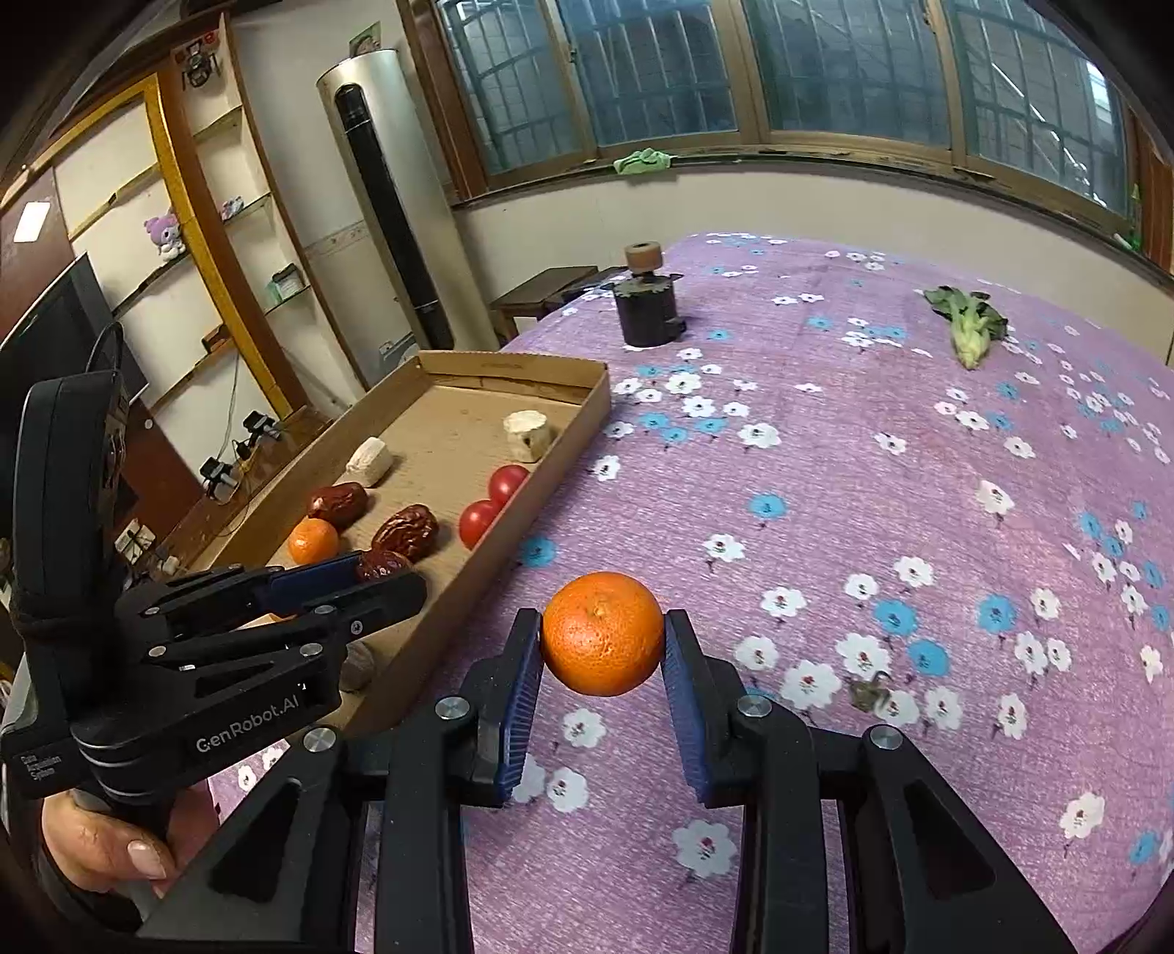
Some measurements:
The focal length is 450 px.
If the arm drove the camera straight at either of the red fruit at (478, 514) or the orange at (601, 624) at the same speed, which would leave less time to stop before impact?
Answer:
the orange
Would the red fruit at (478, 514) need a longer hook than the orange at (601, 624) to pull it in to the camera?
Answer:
yes
